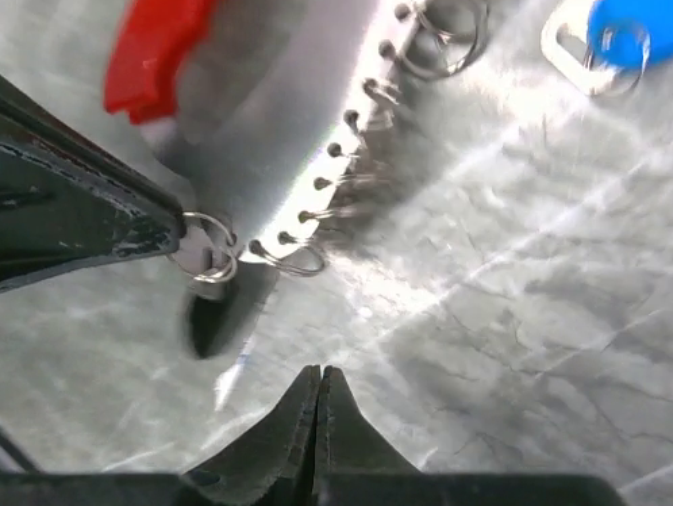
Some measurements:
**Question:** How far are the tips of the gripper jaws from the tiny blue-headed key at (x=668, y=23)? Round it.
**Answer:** Approximately 12 cm.

